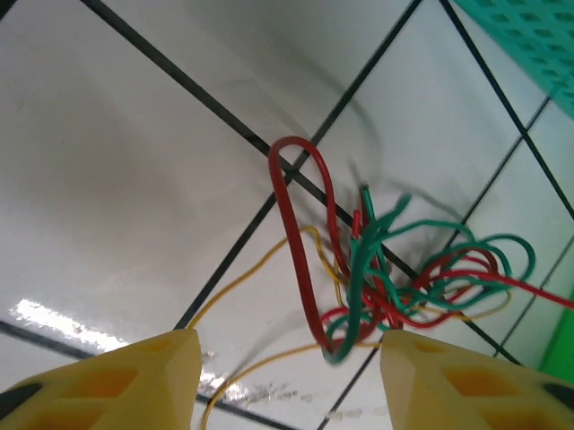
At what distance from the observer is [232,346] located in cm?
15.1

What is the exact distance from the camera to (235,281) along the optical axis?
0.474 feet

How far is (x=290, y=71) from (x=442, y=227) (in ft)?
0.37

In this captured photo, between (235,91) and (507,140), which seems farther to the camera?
(507,140)

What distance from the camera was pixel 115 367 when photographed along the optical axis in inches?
2.82

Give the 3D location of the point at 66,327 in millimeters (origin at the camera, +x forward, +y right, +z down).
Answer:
(122, -76, 39)

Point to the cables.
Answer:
[336,345]

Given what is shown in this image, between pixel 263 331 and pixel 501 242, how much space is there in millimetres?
152

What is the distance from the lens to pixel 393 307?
0.16m

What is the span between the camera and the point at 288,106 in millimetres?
135

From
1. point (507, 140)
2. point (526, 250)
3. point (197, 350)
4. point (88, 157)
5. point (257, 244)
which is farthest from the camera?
point (526, 250)

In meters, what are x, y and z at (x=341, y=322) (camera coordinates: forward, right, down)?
(0.168, 0.027, 0.050)

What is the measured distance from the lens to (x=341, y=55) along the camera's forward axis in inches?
5.47

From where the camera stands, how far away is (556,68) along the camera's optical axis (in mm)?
154

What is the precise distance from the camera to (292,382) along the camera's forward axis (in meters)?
0.17

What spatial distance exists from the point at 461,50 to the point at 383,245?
0.318 ft

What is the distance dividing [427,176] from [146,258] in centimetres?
13.2
